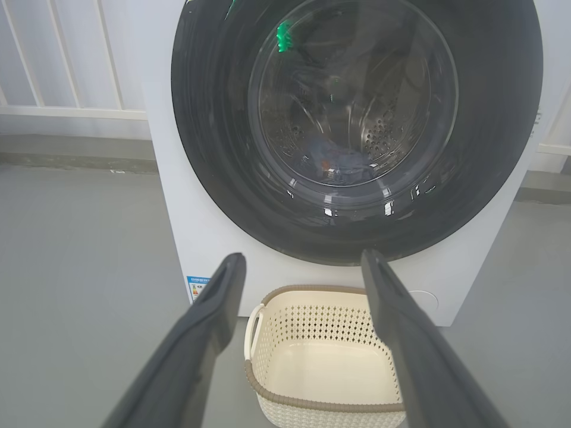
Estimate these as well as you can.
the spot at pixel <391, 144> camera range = 447 mm
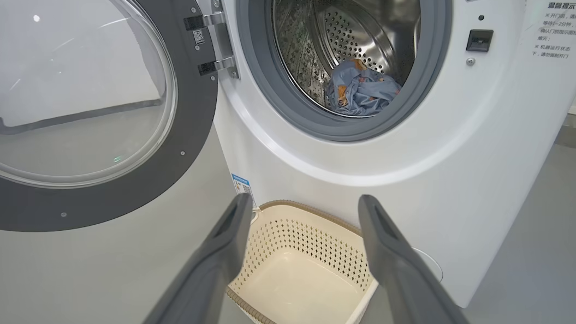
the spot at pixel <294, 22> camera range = 626 mm
